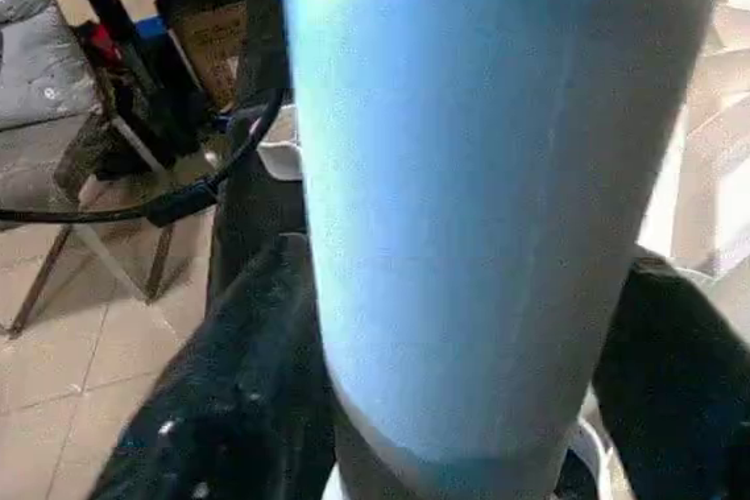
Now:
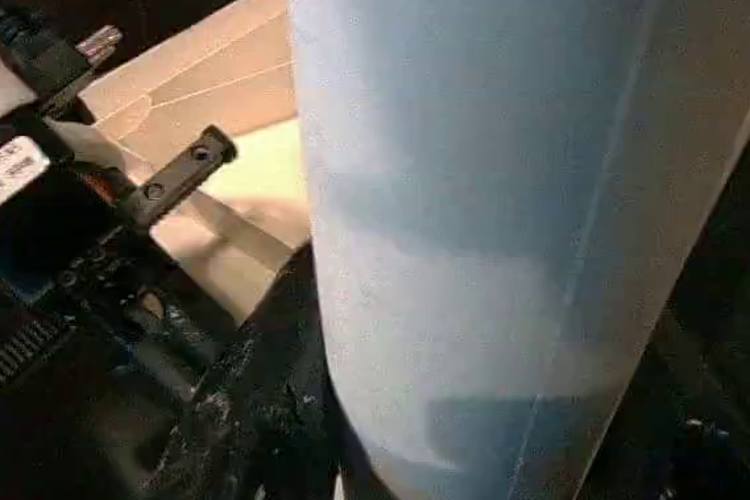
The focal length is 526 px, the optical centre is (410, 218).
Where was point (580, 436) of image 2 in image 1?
on the gripper
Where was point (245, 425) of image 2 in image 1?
on the gripper
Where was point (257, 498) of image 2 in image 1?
on the gripper
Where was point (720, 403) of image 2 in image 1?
on the gripper
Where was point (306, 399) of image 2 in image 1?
on the gripper
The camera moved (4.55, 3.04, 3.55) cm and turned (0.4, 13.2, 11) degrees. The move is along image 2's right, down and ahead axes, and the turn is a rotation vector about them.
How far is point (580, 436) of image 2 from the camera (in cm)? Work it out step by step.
Same point in image 1: it moves with the camera, so can't triangulate
Depth ≈ 6.8 cm
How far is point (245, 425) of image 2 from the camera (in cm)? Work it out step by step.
Same point in image 1: it moves with the camera, so can't triangulate
Depth ≈ 6.2 cm
